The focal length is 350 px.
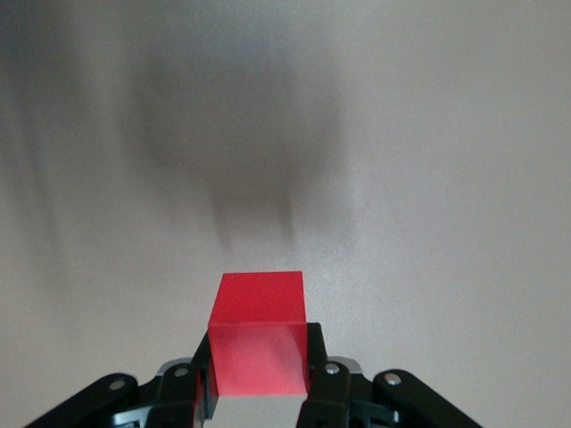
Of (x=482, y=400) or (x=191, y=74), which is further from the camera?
(x=482, y=400)

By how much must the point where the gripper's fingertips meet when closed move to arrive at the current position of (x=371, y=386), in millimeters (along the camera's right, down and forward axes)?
(38, -4, -52)

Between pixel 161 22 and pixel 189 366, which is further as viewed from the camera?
pixel 161 22

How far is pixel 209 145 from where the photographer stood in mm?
227

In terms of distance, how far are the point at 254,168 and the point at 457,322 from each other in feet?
0.601

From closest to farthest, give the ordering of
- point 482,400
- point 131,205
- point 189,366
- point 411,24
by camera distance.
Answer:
point 189,366
point 411,24
point 131,205
point 482,400

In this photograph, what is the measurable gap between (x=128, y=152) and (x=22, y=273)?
0.118 metres

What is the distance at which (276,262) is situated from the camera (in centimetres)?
24.2

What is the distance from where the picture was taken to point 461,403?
0.262m

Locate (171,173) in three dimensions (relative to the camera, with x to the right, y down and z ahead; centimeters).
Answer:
(-7.8, -2.8, 23.1)

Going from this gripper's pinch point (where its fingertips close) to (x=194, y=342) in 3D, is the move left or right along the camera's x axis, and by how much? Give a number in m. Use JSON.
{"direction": "left", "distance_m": 0.058}

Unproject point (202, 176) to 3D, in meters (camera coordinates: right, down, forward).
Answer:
(-0.057, -0.026, 0.231)

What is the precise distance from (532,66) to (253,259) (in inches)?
8.66

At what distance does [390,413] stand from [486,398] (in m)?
0.218

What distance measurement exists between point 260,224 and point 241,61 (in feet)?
0.347

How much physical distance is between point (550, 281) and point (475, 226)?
70mm

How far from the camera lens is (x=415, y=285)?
0.803 ft

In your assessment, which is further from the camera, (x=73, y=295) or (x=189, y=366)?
(x=73, y=295)

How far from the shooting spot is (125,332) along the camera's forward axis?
0.252m

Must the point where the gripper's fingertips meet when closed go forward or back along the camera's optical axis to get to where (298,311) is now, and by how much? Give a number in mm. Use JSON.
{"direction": "back", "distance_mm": 31}

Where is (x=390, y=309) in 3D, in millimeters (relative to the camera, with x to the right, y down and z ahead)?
(74, 68, 248)

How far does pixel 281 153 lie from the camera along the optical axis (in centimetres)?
22.8

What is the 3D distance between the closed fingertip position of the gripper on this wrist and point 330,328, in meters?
0.100

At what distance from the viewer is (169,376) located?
0.373 feet

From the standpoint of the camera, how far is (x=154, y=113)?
0.224 meters

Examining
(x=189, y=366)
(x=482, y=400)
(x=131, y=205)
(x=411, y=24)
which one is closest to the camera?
(x=189, y=366)

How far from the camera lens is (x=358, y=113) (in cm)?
22.3
